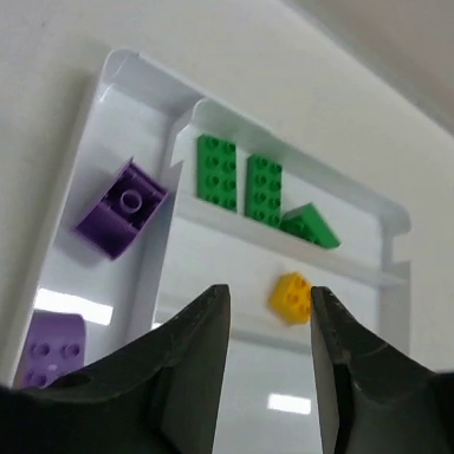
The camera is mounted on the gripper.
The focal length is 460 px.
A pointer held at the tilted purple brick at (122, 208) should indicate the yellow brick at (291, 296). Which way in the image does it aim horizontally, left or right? Right
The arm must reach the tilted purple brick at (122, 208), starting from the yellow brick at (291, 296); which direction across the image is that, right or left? Left
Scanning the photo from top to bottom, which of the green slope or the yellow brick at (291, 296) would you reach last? The yellow brick
